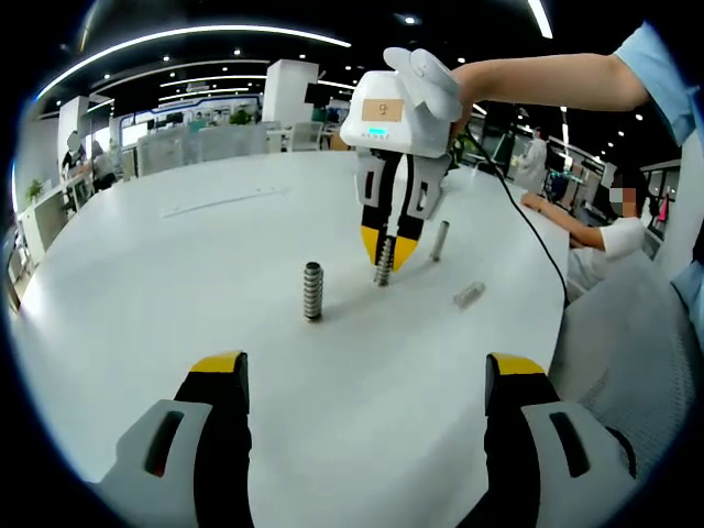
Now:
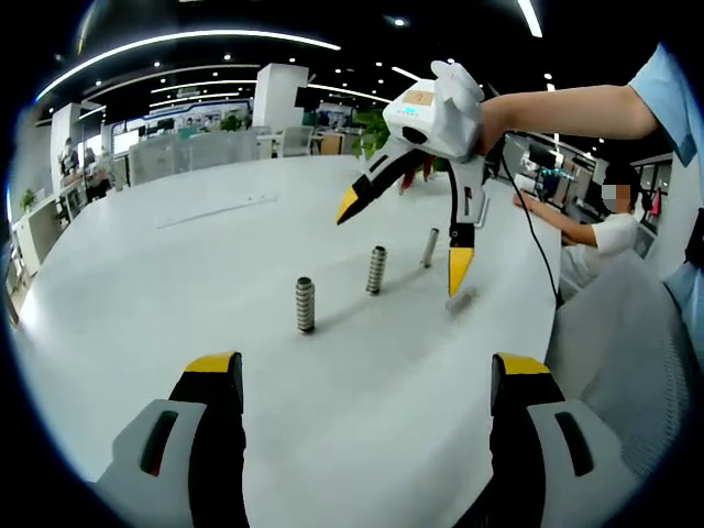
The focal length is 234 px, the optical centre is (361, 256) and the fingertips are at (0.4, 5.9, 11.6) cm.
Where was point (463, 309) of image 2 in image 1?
[470, 304]
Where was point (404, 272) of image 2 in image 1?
[413, 264]
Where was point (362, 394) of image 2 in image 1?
[367, 385]
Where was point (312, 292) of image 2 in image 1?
[321, 277]
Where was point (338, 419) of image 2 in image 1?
[341, 411]
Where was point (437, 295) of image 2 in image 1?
[445, 288]
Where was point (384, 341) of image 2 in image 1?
[391, 332]
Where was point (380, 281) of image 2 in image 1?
[388, 272]
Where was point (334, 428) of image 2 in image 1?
[338, 420]
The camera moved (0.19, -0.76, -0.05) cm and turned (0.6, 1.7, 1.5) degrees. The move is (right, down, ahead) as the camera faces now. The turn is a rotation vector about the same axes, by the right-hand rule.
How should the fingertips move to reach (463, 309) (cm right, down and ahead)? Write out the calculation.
Match in image 1: (470, 304)
Lens distortion: small
Without the rotation = (470, 304) rotated by (-0.6, -1.7, -1.5) degrees = (463, 303)
Parallax in y = 303 - 309 = -6 px, too small to triangulate
Depth by eye ≈ 25.4 cm
Right of the camera ≈ 12.0 cm
Down from the camera ≈ 6.3 cm
Offset = (right, down, depth) - fingertips = (12.0, 6.3, 25.4) - (0.4, 5.9, 11.6) = (11.6, 0.4, 13.8) cm
Between the fingers? no
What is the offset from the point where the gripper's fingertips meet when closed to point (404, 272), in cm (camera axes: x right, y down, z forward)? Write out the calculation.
Match in image 1: (413, 264)
Lens distortion: small
Without the rotation = (413, 264) rotated by (-0.6, -1.7, -1.5) degrees = (406, 265)
Parallax in y = 265 - 272 = -7 px, too small to triangulate
Depth by eye ≈ 31.1 cm
Right of the camera = (x - centre x) × depth / focal length = (404 - 361) × 31.1 / 234 = 5.7 cm
Down from the camera = (y - centre y) × depth / focal length = (272 - 256) × 31.1 / 234 = 2.1 cm
Offset = (right, down, depth) - fingertips = (5.7, 2.1, 31.1) - (0.4, 5.9, 11.6) = (5.3, -3.8, 19.5) cm
Between the fingers? no
